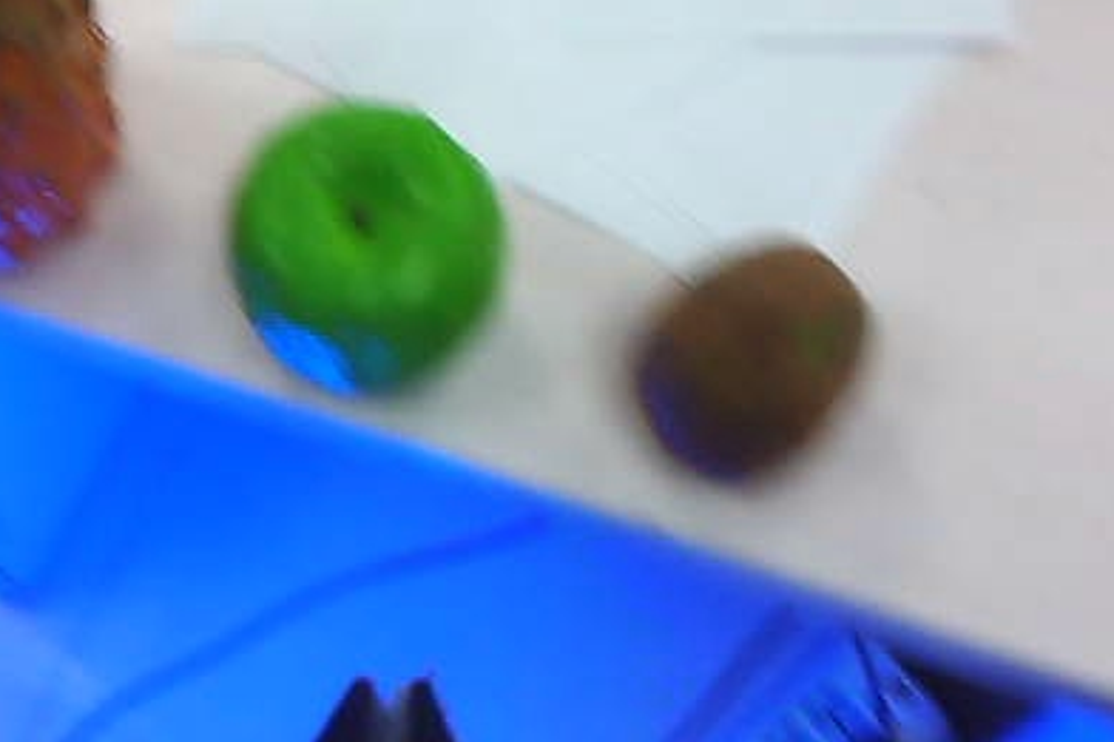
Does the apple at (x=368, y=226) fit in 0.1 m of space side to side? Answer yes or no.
Yes.

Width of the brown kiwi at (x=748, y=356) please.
The brown kiwi at (x=748, y=356): about 0.068 m.

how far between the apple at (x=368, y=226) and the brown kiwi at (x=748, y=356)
roughly 0.108 m

